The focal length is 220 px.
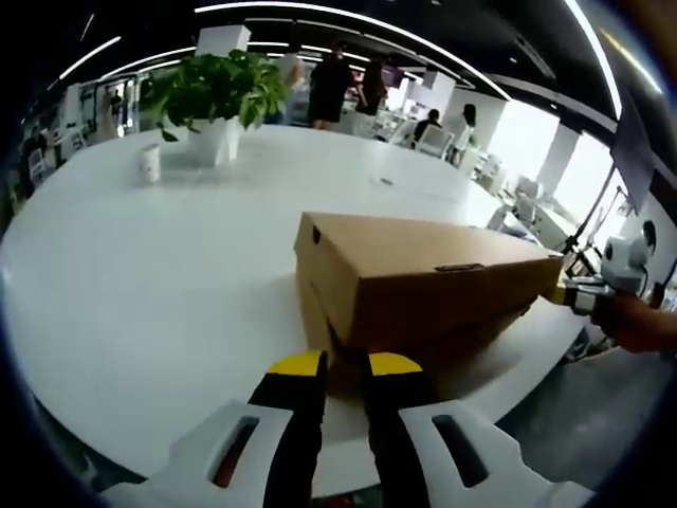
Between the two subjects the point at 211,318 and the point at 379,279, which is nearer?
the point at 379,279

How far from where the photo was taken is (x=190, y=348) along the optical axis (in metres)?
0.167

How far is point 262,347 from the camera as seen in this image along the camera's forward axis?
195 millimetres

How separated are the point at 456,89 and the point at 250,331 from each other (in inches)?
305.69

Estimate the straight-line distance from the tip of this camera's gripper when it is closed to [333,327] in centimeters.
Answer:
1.6

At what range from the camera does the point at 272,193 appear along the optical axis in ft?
1.366

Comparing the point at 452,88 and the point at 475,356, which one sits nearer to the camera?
the point at 475,356

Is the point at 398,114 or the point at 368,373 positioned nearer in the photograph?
the point at 368,373

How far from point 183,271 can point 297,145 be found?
0.617 meters

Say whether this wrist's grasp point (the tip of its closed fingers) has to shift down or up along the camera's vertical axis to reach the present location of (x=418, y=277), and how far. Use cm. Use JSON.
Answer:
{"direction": "up", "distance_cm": 3.9}

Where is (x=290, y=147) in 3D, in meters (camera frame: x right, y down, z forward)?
(-0.184, -0.345, 0.664)

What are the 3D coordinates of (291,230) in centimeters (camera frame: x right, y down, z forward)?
(-8.6, -3.5, 34.2)

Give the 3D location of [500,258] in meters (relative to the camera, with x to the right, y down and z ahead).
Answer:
(0.114, 0.005, 0.136)

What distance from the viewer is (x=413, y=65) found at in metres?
4.891

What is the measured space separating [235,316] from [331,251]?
0.516 ft

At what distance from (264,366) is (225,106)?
0.496m

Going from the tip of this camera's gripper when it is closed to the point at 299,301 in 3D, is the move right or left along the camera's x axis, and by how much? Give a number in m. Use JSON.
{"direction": "left", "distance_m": 0.051}

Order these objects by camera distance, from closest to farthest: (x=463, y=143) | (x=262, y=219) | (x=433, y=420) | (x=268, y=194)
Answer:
(x=433, y=420) < (x=262, y=219) < (x=268, y=194) < (x=463, y=143)

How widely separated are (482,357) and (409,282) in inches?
9.70

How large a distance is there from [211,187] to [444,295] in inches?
17.96

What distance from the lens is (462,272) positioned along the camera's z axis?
0.352ft

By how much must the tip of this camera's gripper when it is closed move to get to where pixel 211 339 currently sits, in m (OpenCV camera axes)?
(-0.133, 0.037, 0.059)

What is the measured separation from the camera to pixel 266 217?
1.154ft

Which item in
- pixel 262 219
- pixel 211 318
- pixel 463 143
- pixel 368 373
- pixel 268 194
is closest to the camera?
pixel 368 373

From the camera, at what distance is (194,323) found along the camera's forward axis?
0.188m

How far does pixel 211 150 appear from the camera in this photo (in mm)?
431

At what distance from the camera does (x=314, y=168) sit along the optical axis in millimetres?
557
